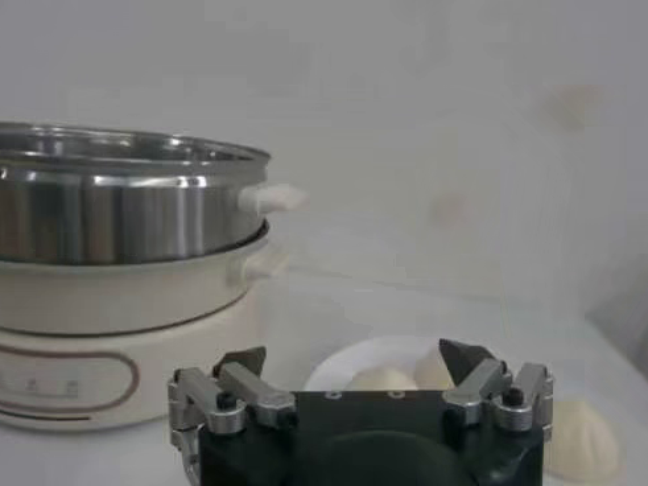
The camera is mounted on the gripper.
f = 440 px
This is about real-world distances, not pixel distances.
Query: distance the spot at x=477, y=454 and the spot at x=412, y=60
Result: Just about 627 millimeters.
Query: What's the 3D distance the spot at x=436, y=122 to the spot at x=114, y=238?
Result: I get 515 millimeters.
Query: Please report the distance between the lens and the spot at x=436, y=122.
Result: Estimated at 666 millimeters.
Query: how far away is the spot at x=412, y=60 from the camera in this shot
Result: Roughly 653 millimeters.
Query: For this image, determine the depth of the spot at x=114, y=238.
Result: Estimated at 302 millimeters.
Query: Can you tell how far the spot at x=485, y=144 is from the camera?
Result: About 662 millimeters.
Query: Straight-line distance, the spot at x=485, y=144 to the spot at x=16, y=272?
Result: 608 millimeters
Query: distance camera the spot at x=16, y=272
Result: The depth is 293 millimeters.
